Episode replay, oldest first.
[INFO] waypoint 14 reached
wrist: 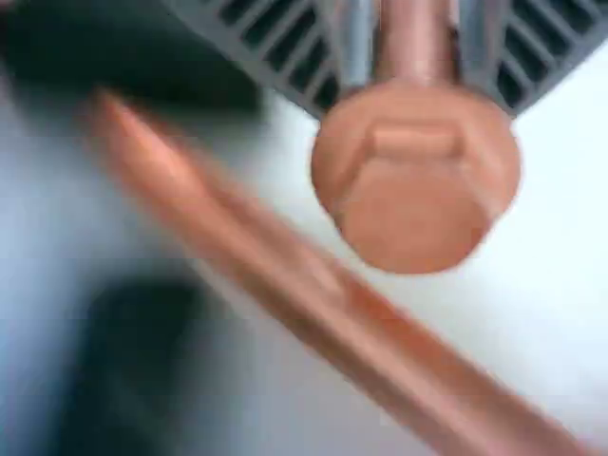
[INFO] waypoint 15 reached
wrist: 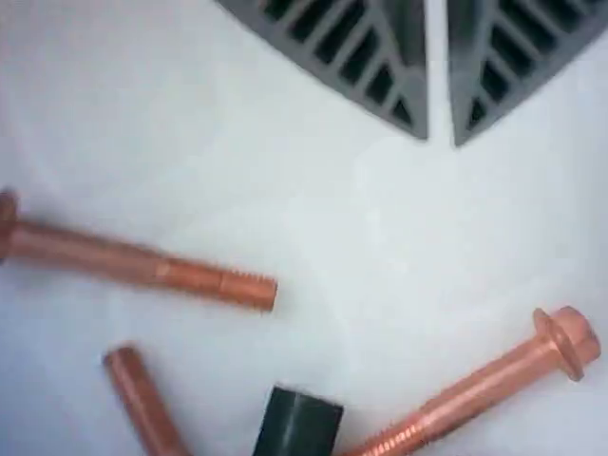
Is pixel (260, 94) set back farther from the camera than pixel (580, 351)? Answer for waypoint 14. no
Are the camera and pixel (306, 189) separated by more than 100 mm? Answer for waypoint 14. yes
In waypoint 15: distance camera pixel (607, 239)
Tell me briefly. Somewhere near 209 mm.
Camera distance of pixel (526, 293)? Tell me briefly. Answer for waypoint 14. I'd estimate 148 mm.
